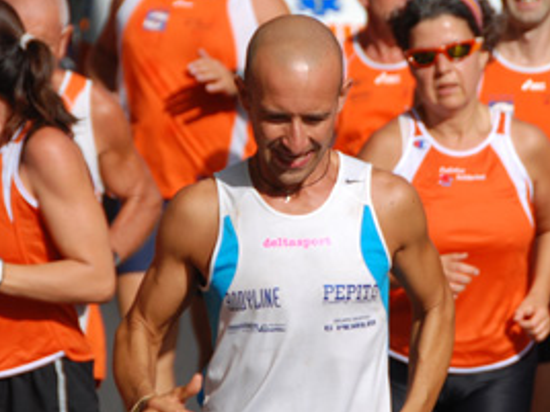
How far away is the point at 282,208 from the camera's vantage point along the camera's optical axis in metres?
8.70

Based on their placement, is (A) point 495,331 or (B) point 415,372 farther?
(A) point 495,331

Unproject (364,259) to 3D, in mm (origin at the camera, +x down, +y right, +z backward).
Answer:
(123, 206, -8696)

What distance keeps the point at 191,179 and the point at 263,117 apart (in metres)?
6.64

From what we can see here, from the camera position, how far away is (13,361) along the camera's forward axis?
10.3 metres

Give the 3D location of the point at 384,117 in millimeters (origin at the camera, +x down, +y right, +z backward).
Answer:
(-327, 407, -13970)

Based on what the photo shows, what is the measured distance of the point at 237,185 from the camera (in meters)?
8.80

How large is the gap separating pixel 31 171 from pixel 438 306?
4.86 feet

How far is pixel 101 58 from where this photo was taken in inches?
618

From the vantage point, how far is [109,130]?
11.9 m

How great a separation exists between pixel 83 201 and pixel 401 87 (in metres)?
3.92

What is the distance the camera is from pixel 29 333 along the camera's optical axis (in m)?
10.4

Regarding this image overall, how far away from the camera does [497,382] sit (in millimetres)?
11119

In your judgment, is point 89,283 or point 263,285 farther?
point 89,283

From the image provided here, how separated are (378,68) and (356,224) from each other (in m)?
5.34

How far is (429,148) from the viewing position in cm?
1114

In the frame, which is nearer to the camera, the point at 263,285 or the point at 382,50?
the point at 263,285

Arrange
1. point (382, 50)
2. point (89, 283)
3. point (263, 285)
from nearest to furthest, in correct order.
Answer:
1. point (263, 285)
2. point (89, 283)
3. point (382, 50)

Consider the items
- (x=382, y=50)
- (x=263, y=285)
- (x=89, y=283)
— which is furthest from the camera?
(x=382, y=50)

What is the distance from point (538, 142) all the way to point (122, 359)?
8.75ft

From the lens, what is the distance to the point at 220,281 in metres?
8.67

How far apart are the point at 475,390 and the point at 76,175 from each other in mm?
1561

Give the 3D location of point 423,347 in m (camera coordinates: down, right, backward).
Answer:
(0.34, 0.36, -9.17)
